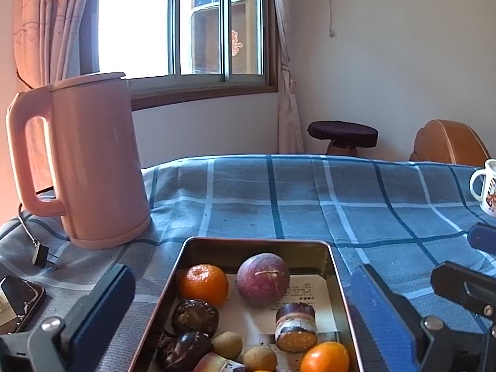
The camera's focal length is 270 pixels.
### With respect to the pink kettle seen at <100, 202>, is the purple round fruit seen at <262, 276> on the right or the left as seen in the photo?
right

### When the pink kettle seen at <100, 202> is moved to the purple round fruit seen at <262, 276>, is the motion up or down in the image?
down

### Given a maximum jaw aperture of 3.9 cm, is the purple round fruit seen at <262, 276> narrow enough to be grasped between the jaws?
no

